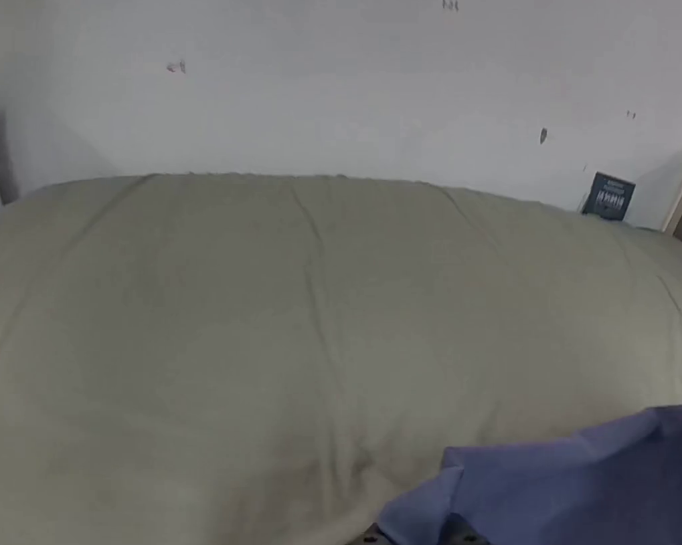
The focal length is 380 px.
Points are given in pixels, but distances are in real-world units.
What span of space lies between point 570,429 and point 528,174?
2.857 ft

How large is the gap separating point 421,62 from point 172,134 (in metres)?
0.650

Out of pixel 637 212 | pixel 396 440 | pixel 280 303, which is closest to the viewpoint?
pixel 396 440

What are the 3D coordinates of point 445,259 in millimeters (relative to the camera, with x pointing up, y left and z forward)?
(23, -166, 598)

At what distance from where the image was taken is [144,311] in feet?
1.469

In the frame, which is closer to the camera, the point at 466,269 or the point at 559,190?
the point at 466,269

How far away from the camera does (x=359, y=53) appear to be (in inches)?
33.60

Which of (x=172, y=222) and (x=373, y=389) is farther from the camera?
(x=172, y=222)

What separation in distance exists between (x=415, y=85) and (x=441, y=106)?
8.5 cm

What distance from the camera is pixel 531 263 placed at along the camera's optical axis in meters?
0.623

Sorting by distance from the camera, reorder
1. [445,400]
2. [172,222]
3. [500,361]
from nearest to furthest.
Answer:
1. [445,400]
2. [500,361]
3. [172,222]

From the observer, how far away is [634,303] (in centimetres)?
54.4

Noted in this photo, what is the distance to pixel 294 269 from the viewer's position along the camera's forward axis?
543 mm

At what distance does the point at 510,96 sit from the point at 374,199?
1.618 feet

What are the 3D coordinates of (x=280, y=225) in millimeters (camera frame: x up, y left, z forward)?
(82, 105, 662)

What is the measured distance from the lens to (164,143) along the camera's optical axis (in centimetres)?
95.2

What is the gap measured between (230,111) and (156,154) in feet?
0.772

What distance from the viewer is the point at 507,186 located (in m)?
1.018

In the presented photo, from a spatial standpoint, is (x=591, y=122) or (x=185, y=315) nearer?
(x=185, y=315)

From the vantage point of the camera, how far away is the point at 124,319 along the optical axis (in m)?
0.434

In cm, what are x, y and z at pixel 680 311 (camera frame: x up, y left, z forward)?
(-4.3, -65.7, 53.7)

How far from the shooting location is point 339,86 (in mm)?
895

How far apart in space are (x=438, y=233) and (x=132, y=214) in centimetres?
58.7
